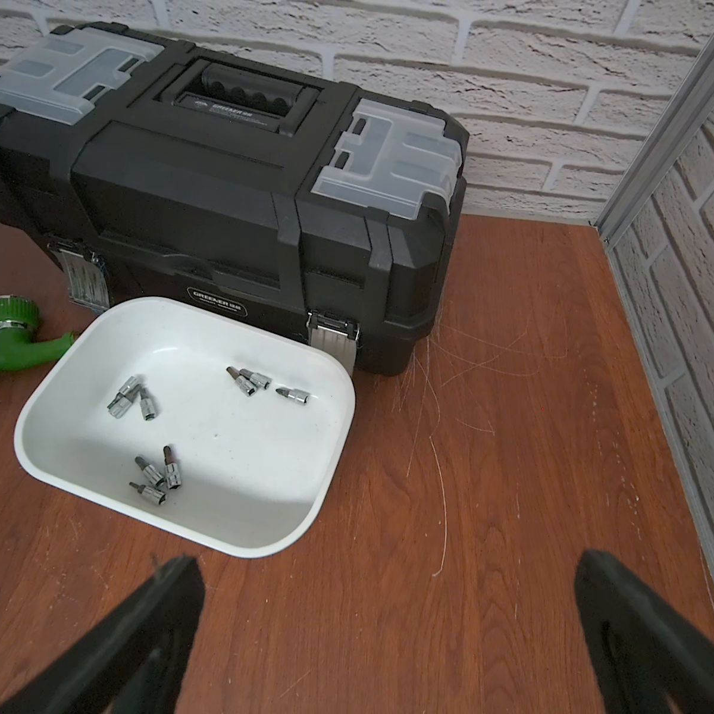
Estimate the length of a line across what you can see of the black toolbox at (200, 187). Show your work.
Physical size ≈ 21.9 cm
Endpoints: (174, 298), (233, 56)
Size in pixels = sqrt((233 - 174)^2 + (298 - 56)^2) = 249 px
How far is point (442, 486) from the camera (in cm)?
37.6
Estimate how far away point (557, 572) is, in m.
0.349
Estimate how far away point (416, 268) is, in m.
0.287
